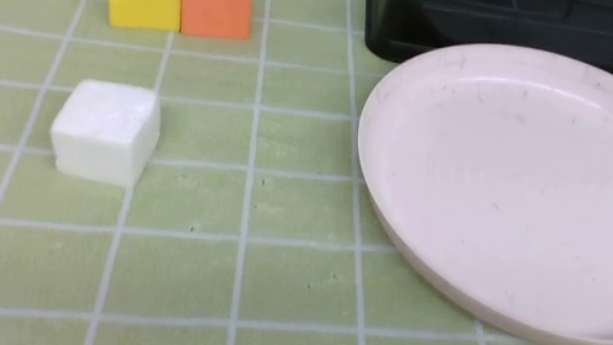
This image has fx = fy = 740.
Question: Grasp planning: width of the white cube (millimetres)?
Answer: around 43 mm

